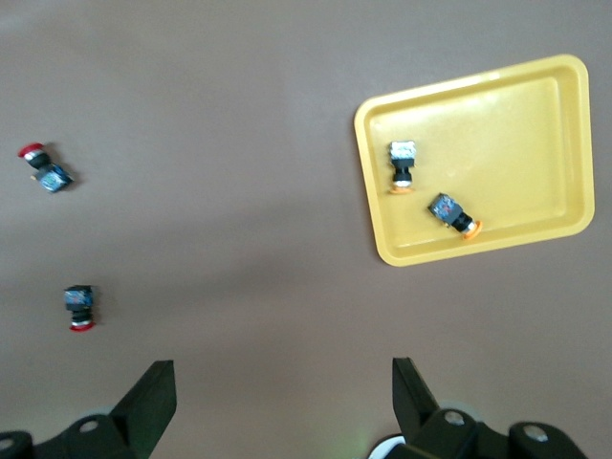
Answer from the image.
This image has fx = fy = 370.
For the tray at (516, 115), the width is 34.0 centimetres.
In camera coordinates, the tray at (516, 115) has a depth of 56.1 centimetres.
